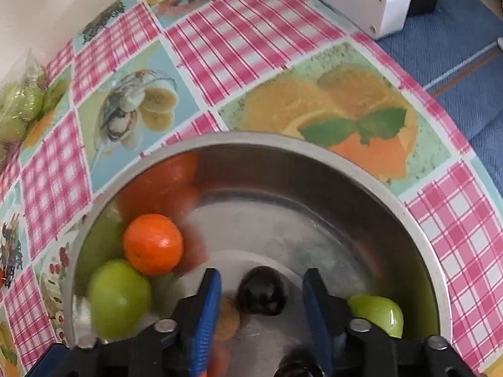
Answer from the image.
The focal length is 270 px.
Prompt: When pixel columns are numbered from the left, which object has the smaller column index, the dark plum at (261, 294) or the green fruit at (117, 292)? Format: JSON
Response: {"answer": "the green fruit"}

Prompt: In a swap of the dark plum and the green fruit at (117, 292), is the dark plum's trip across the image toward the right or left? Format: JSON
Response: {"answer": "left"}

